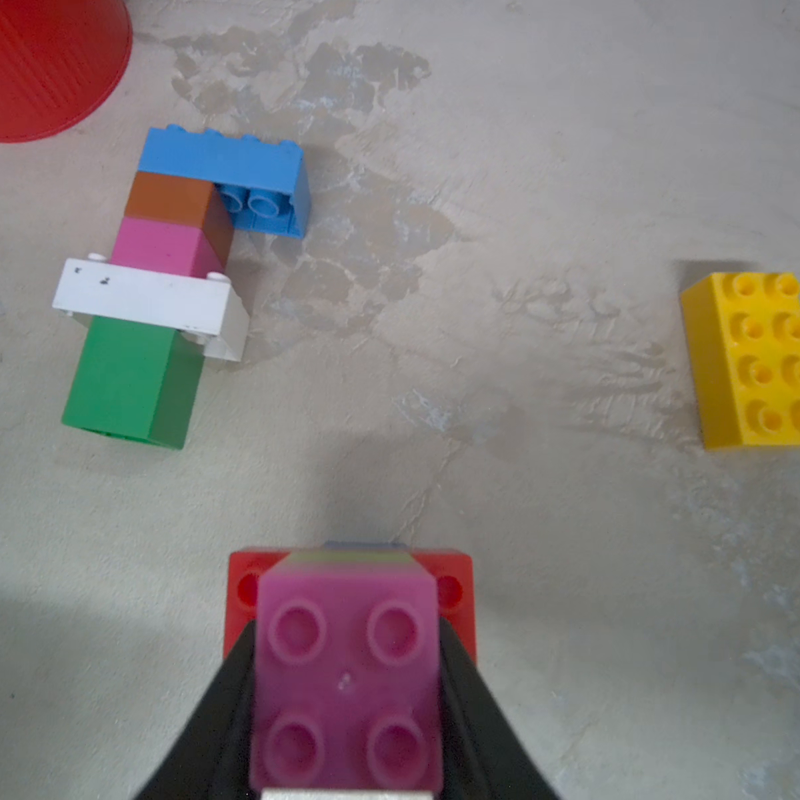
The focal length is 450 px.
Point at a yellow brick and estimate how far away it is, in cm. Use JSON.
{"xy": [758, 376], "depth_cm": 17.1}
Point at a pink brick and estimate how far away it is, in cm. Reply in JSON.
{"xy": [171, 248], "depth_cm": 17.3}
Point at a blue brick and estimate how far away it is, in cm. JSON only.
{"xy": [256, 171], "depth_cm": 17.9}
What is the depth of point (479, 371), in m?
0.194
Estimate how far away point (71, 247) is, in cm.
21.1
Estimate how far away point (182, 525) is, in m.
0.182
